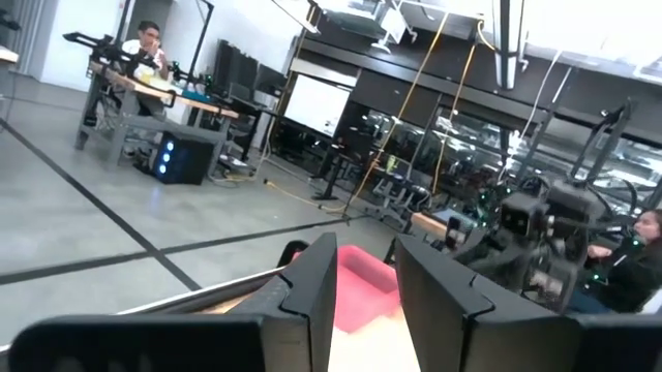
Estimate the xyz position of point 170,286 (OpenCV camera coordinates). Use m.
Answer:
(-0.895, 0.532, 1.814)

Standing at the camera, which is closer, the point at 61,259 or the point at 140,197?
the point at 61,259

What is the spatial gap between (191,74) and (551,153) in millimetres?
4075

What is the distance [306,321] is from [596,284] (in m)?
2.459

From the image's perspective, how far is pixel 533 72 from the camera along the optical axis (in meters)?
3.881

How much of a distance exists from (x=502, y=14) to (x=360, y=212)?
2864mm

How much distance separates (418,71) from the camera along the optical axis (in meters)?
4.454

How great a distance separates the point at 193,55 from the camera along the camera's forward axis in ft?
13.584

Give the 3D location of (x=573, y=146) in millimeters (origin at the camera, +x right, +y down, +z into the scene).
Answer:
(2672, -481, 3710)

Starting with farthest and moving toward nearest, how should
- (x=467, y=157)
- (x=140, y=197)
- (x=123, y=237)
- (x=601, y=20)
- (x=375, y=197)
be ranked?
(x=375, y=197)
(x=467, y=157)
(x=601, y=20)
(x=140, y=197)
(x=123, y=237)

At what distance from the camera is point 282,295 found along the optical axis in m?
0.065

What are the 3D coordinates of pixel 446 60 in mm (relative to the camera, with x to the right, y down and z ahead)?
(1444, -1664, 4308)

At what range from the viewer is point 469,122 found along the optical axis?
4.174 m

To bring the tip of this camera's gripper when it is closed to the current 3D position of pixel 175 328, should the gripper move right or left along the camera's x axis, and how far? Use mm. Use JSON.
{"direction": "left", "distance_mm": 27}

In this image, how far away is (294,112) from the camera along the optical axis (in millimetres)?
4951

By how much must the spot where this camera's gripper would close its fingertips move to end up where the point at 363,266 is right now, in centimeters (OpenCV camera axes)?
(6.5, 17.9, 75.2)

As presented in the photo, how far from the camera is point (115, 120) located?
2884 mm

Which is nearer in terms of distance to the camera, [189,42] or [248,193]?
[248,193]

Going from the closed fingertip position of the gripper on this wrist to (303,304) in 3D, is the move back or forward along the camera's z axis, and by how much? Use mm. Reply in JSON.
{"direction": "back", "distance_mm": 47}

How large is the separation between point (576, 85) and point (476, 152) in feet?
4.207

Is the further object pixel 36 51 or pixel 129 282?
pixel 36 51

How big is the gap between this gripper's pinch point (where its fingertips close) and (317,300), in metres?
0.046

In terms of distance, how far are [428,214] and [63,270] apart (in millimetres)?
2043

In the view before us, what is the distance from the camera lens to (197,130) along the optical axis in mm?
3403

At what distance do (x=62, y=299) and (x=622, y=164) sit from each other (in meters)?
4.906

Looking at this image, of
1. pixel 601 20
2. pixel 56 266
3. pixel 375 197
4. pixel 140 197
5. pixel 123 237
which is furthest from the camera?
pixel 375 197

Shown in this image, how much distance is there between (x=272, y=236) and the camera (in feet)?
9.753
